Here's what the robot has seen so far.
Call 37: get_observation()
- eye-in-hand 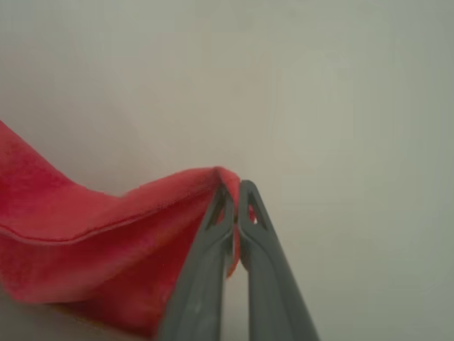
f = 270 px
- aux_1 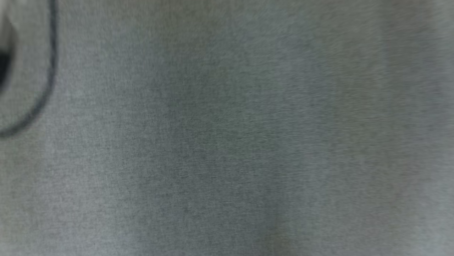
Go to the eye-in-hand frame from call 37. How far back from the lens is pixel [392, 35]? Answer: 21.3 cm
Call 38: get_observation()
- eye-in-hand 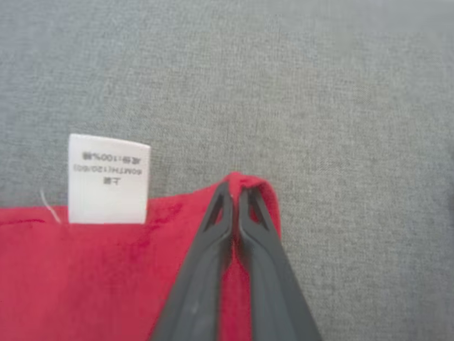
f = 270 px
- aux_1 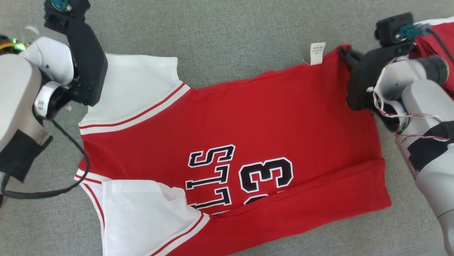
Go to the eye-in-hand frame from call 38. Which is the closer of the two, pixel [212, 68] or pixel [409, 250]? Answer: pixel [409, 250]
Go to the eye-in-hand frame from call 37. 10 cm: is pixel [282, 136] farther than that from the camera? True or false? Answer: true
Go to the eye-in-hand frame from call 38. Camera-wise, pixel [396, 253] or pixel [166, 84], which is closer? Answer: pixel [396, 253]
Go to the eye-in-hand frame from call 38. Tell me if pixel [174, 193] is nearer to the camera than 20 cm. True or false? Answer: true
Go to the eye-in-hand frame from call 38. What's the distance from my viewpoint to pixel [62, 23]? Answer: 14.9 cm
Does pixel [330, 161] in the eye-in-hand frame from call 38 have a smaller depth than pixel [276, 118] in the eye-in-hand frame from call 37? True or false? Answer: true
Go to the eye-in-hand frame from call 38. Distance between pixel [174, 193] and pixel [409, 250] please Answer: 9.9 cm
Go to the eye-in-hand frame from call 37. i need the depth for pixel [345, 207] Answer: 26.3 cm
